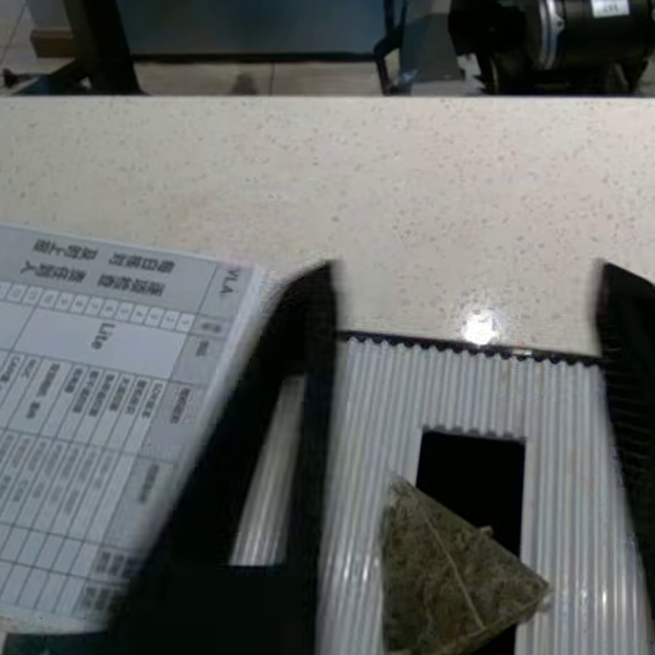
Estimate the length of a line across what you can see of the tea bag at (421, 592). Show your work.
True size ~ 3.9 cm
Edge pixels: (383, 633), (485, 525)
Size in pixels = sqrt((485 - 383)**2 + (633 - 525)**2) = 149 px
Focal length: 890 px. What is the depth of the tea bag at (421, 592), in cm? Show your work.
Depth = focal length * true size / size in pixels = 890 * 3.9 / 149 = 23.3 cm
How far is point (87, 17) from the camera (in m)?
1.63
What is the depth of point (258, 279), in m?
0.49
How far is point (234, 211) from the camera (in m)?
0.52
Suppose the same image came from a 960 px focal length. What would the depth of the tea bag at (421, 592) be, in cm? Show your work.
Depth = focal length * true size / size in pixels = 960 * 3.9 / 149 = 25.1 cm
